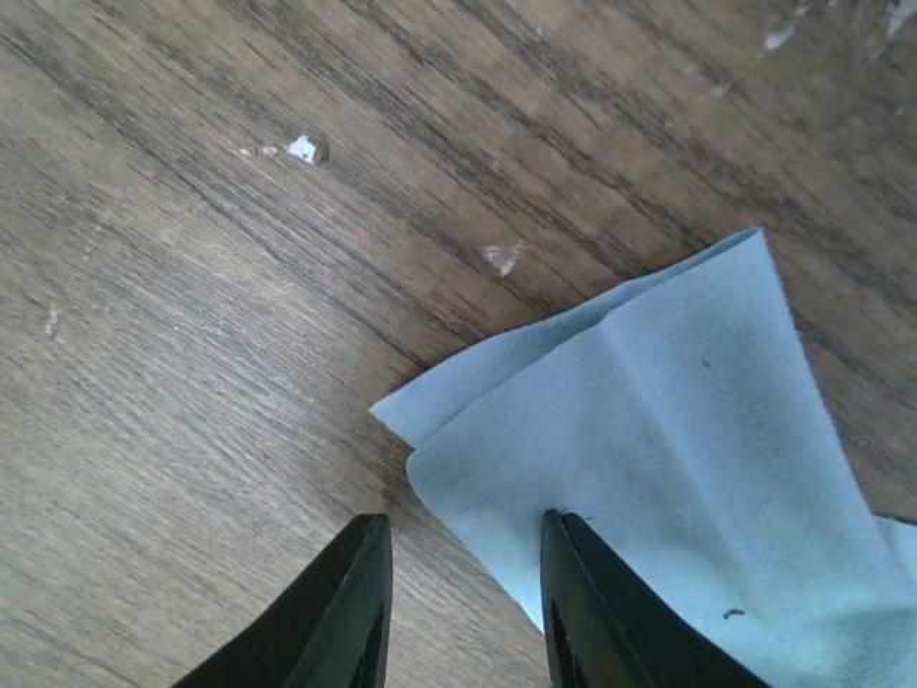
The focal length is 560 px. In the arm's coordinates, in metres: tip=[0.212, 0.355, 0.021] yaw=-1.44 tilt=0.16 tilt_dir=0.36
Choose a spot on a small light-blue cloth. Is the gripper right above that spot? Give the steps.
Small light-blue cloth: at (656, 412)
Spot straight below the gripper: (465, 530)
Gap right in the picture ≈ 0.030 m
Gap up in the picture ≈ 0.023 m
Picture right, in the arm's axes = (cos(yaw), sin(yaw)) = (cos(-1.44), sin(-1.44)) = (0.130, -0.991)
Picture up, in the arm's axes = (-sin(yaw), cos(yaw)) = (0.991, 0.130)
Move = gap right · picture right + gap up · picture up = 0.030 · (0.130, -0.991) + 0.023 · (0.991, 0.130) = (0.027, -0.027) m
New position = tip + move = (0.212, 0.355) + (0.027, -0.027) = (0.239, 0.328) m
Length of the move = √(0.027² + (-0.027)²) = 0.038 m
Lined up (within 0.02 m)? 0.038 ≥ 0.02, so no
